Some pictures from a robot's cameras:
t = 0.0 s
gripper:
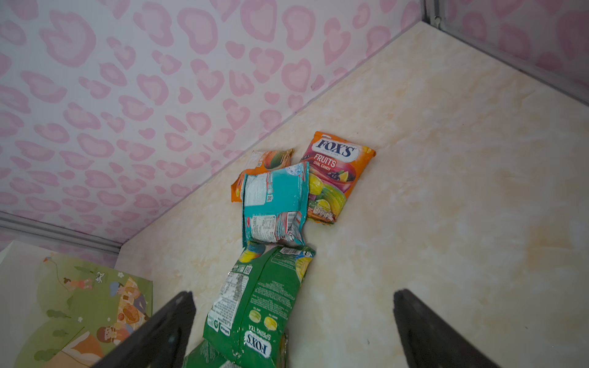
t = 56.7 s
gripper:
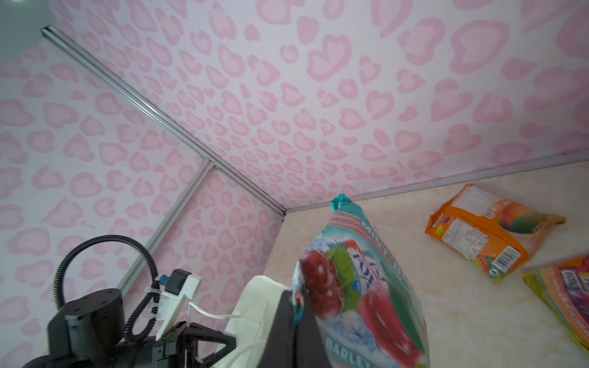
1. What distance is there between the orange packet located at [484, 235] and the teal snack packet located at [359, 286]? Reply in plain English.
Around 37.7cm, point to point.
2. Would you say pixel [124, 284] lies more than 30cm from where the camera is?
yep
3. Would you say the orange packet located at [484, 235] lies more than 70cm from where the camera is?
nope
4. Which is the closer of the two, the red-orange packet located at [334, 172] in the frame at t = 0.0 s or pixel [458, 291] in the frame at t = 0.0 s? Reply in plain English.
That's pixel [458, 291] in the frame at t = 0.0 s.
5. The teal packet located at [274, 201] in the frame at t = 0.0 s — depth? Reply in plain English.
37.0cm, roughly.
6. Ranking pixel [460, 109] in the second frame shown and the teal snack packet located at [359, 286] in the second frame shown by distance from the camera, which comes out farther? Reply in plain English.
I'd go with pixel [460, 109] in the second frame shown.
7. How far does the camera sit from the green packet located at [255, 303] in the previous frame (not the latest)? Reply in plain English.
It's roughly 27.8cm from the lens.
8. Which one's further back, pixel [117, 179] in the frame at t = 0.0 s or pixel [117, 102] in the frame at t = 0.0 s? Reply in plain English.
Looks like pixel [117, 179] in the frame at t = 0.0 s.
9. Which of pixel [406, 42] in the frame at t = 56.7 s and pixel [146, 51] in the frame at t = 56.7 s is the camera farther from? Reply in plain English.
Pixel [146, 51] in the frame at t = 56.7 s, by depth.
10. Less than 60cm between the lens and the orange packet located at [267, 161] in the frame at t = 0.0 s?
yep
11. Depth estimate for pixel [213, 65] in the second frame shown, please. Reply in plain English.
Its depth is about 52.4cm.
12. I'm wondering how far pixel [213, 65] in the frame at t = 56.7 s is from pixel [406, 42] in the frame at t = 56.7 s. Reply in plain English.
Roughly 43.7cm in a straight line.
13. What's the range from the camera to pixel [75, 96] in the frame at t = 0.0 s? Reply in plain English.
Approximately 43.3cm.
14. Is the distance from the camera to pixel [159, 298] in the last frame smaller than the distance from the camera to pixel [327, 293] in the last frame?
nope
